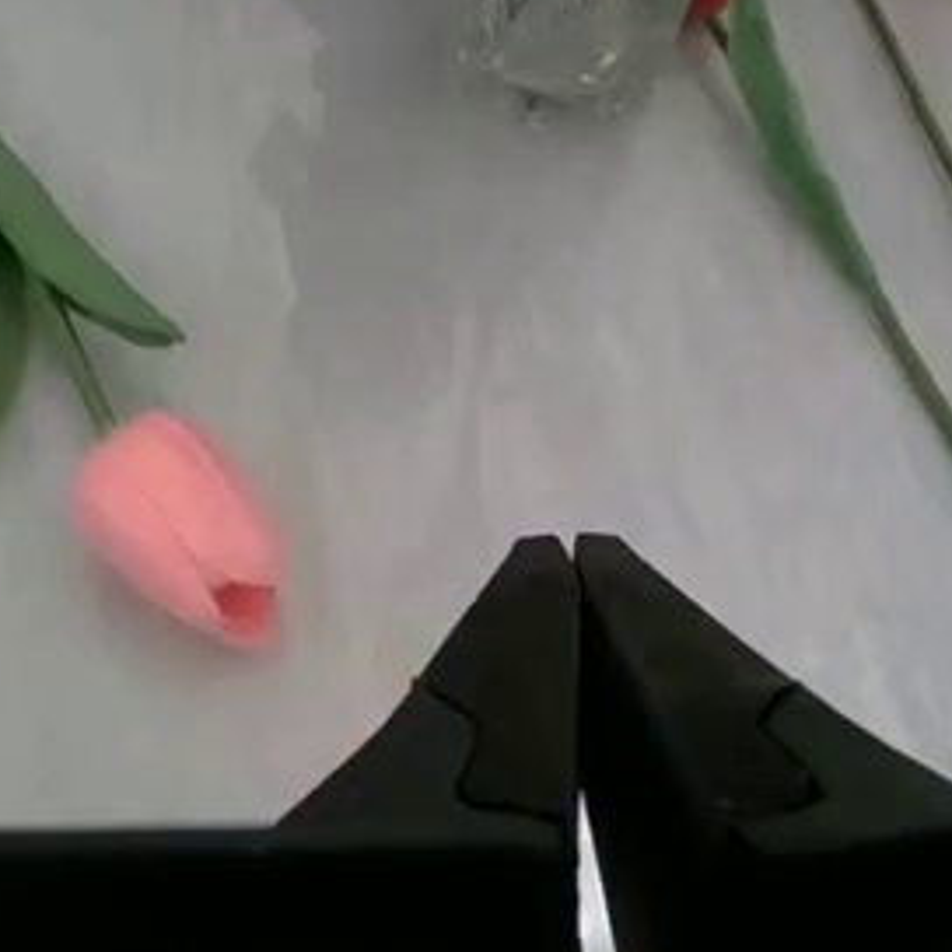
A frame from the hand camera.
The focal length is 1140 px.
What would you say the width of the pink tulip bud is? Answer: ~29mm.
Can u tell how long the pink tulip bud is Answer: ~50mm.
